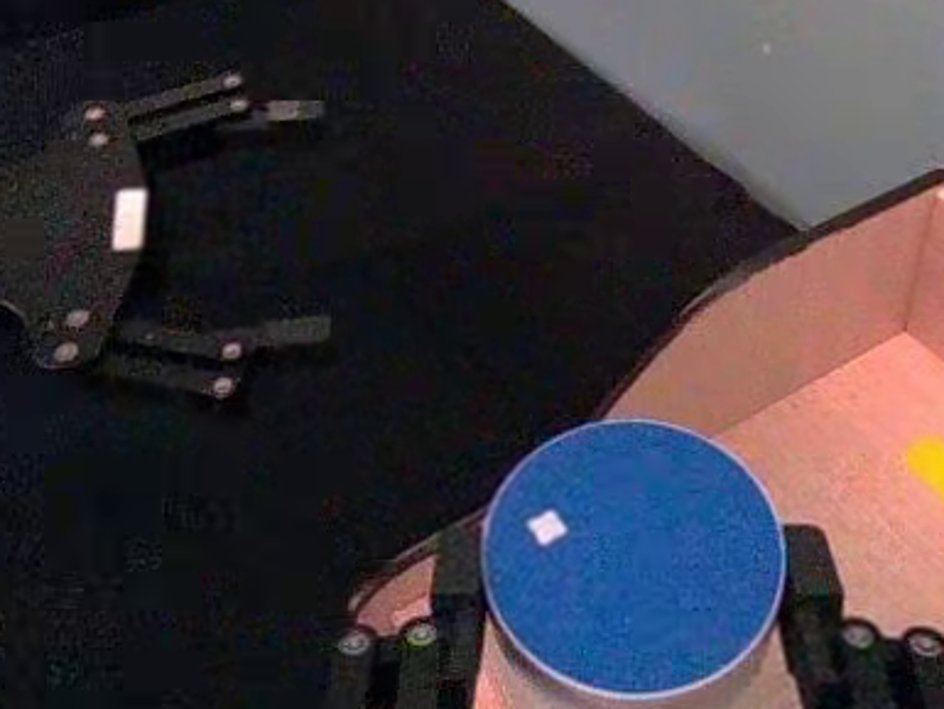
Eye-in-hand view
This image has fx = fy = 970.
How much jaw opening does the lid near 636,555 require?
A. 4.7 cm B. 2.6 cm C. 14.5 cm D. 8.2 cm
A.
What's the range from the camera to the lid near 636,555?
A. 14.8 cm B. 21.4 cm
A.
